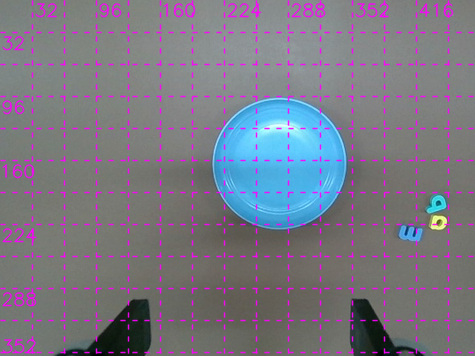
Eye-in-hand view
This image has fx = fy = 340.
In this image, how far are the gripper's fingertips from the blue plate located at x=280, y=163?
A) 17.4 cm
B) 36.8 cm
B)
